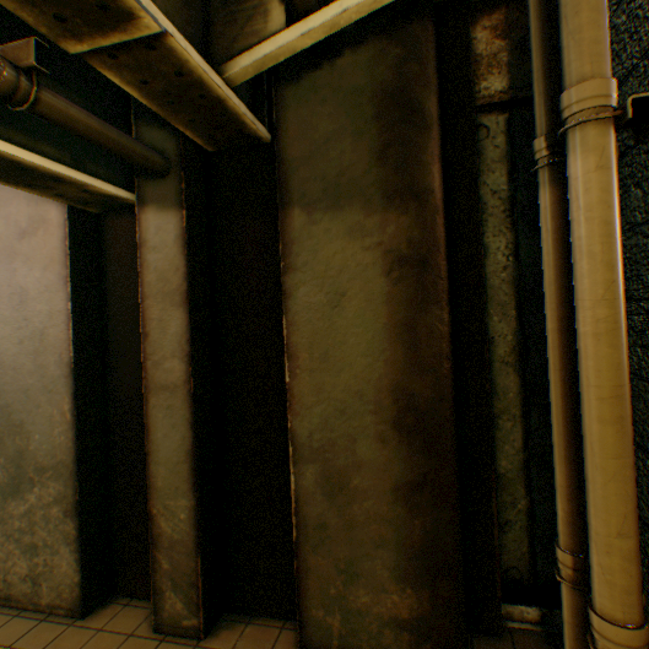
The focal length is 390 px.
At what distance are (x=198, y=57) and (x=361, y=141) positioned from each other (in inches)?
52.3

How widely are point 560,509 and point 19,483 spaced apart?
5028 mm

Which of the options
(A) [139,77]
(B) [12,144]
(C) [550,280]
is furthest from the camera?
(B) [12,144]

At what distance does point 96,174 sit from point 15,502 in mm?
3500

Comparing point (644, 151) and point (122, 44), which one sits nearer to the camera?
point (644, 151)

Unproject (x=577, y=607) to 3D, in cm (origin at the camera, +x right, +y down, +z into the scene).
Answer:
(150, 168, 234)

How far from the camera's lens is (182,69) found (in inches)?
104

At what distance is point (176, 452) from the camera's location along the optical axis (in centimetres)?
373

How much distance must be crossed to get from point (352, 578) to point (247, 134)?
4.00 metres

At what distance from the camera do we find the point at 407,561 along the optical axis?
3.20m

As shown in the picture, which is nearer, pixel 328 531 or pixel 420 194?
pixel 420 194

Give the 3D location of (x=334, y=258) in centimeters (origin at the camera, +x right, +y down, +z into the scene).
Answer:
(9, -56, 329)

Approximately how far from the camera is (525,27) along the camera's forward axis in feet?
11.7

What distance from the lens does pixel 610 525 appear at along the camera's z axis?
181 centimetres

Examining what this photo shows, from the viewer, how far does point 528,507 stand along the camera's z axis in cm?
374

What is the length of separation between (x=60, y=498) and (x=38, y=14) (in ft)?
13.6

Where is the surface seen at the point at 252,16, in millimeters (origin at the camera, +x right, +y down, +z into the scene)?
(-538, -2316, 2893)

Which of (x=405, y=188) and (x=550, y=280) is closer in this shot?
(x=550, y=280)

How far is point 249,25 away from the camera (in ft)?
9.51

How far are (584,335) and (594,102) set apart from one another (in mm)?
1087

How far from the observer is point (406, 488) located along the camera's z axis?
318 centimetres

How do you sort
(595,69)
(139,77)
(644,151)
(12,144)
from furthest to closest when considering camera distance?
(12,144) > (139,77) > (644,151) > (595,69)

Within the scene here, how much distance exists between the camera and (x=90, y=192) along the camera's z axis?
3653 mm
